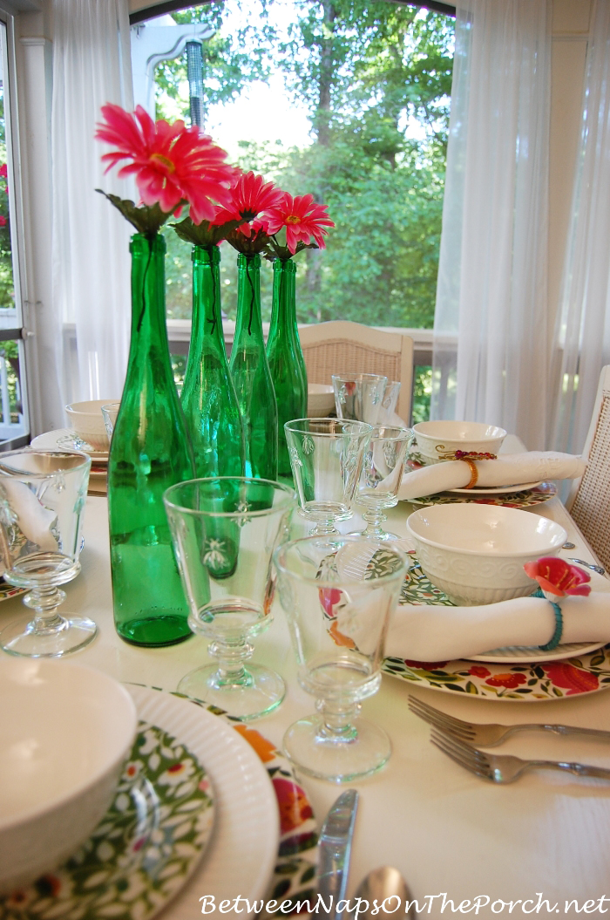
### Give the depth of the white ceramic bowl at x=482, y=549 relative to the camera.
88.4 cm

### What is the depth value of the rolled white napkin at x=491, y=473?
108.8 cm

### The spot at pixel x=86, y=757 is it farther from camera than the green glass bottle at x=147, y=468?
No

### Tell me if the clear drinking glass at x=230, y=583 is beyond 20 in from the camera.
Yes

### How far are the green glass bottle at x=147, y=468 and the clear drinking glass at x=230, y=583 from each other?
14.5 cm

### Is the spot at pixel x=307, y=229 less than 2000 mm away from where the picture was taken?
Yes

